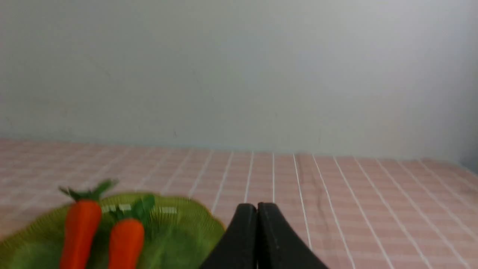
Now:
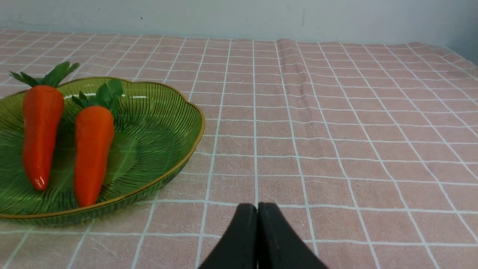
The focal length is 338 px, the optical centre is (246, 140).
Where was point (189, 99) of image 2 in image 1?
[212, 211]
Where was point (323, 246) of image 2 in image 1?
out of view
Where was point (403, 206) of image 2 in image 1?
out of view
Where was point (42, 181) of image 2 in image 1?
out of view
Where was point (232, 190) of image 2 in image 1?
out of view
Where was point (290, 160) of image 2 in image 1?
out of view
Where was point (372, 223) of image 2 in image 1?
out of view
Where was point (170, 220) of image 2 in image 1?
out of view
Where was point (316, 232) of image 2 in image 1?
out of view
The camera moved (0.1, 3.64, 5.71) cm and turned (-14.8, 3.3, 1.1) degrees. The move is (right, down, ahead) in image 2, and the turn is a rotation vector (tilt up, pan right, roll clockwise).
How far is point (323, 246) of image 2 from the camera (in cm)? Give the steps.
Same point in image 1: out of view, so can't triangulate
Estimated depth ≈ 28.4 cm
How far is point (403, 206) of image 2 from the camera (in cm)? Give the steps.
Same point in image 1: out of view, so can't triangulate
Estimated depth ≈ 32.7 cm
